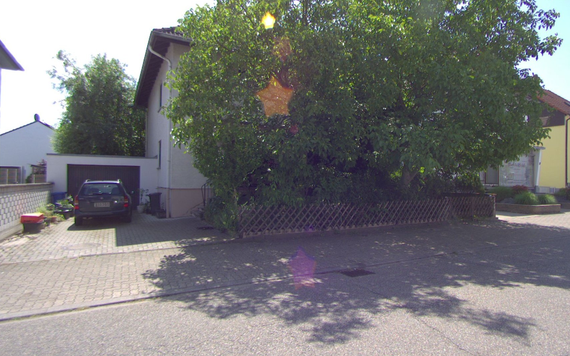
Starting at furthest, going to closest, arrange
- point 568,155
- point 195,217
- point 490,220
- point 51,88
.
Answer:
1. point 568,155
2. point 51,88
3. point 490,220
4. point 195,217

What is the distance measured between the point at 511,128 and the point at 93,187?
14048 millimetres

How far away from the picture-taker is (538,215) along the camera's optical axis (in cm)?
1360

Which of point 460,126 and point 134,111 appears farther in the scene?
point 134,111

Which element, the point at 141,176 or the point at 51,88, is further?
the point at 51,88

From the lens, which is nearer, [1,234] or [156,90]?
[1,234]

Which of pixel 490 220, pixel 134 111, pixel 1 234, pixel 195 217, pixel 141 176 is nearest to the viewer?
pixel 1 234

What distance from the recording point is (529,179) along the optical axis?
76.5 ft

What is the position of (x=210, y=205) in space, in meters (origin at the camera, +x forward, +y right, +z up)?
(10.06, -2.24, -0.82)

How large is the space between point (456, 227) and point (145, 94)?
2023 cm

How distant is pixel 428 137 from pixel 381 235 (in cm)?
286

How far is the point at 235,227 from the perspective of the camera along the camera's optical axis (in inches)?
331

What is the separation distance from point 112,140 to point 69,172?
6584mm

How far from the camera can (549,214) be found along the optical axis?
13944mm

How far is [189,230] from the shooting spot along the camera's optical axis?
8712 mm

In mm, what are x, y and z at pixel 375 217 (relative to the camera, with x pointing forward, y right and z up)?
(10708, 2992, -1253)

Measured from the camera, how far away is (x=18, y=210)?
9524mm

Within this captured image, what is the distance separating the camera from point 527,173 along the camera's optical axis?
77.1 ft

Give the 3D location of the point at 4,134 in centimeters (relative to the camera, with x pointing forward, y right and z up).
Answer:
(3616, -2962, 445)

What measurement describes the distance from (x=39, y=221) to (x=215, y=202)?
5.39 metres

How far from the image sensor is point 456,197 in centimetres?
1238

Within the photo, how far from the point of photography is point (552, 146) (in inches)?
1094

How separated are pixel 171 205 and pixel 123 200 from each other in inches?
71.1
